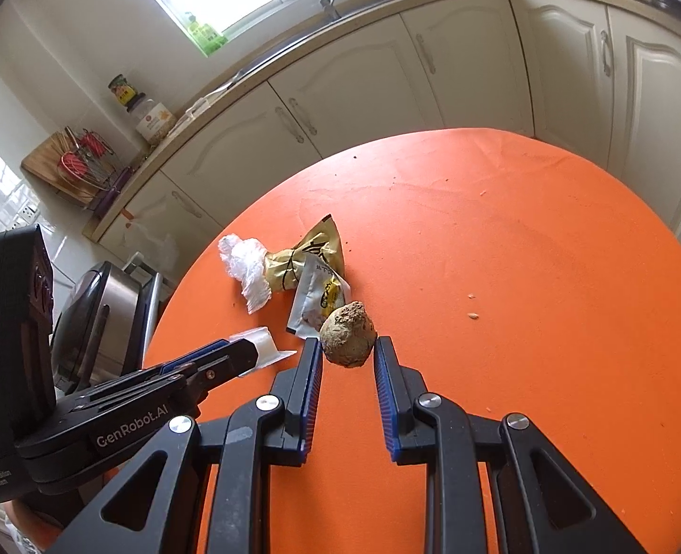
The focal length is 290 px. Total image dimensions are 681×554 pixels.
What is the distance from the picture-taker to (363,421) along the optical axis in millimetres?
154

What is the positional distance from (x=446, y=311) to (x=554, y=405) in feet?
0.278

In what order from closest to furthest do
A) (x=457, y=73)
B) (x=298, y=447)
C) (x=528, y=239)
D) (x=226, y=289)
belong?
1. (x=298, y=447)
2. (x=528, y=239)
3. (x=226, y=289)
4. (x=457, y=73)

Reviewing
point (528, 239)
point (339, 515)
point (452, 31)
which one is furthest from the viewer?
point (452, 31)

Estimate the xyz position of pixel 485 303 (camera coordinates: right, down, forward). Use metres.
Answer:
(0.084, 0.015, 0.153)

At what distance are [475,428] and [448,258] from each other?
0.127 metres

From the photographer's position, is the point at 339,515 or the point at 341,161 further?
the point at 341,161

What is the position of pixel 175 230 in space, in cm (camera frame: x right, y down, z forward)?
(-59.5, -16.3, 92.5)

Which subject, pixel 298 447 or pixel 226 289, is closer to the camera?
pixel 298 447

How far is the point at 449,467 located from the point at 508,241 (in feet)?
0.501

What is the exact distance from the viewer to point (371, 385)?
16.3cm

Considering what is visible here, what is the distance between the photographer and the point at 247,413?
0.074m

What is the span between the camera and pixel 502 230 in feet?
0.558

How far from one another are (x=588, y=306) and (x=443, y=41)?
0.876 meters

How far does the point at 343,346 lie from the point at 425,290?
8.7cm

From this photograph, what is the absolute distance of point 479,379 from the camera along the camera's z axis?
0.134 m

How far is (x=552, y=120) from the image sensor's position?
2.427ft

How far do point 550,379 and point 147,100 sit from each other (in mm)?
1449

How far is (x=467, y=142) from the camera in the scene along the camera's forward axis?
8.89 inches

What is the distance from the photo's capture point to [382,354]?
10.7 centimetres

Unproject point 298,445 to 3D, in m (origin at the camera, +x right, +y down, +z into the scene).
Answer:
(-0.011, 0.045, 0.069)

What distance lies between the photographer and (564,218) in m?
0.148

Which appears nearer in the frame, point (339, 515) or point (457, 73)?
point (339, 515)
